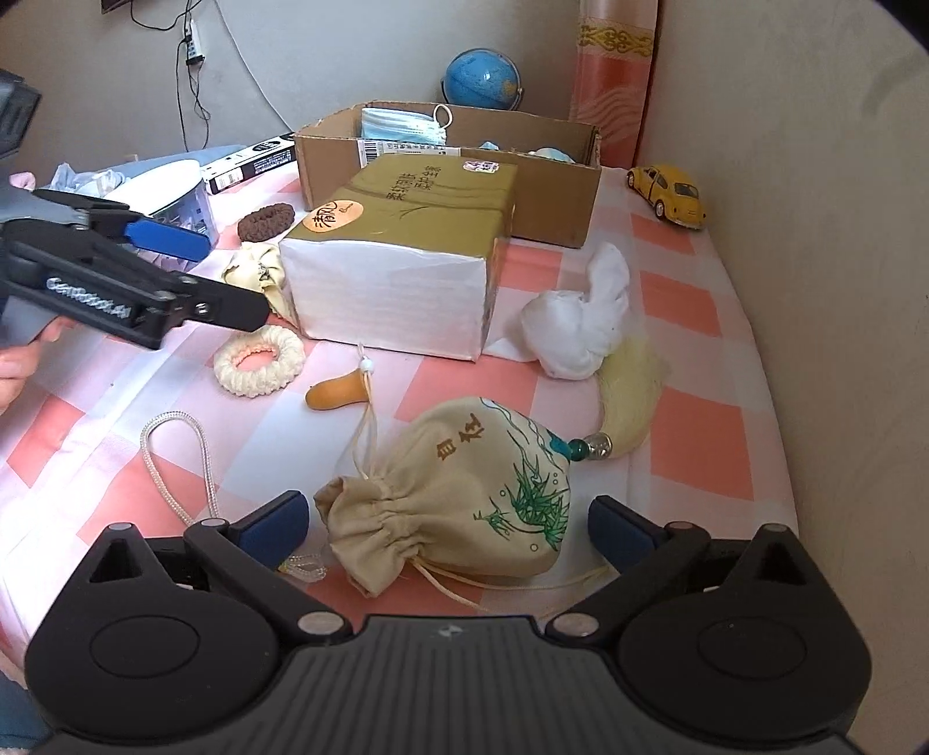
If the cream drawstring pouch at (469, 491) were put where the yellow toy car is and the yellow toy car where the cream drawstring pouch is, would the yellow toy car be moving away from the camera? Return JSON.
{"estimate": "no"}

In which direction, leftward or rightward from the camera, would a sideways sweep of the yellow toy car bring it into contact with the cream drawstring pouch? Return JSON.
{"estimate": "leftward"}

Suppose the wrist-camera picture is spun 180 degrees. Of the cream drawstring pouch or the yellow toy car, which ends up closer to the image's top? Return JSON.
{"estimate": "the cream drawstring pouch"}

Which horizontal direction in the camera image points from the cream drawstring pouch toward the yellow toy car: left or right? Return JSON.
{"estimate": "right"}

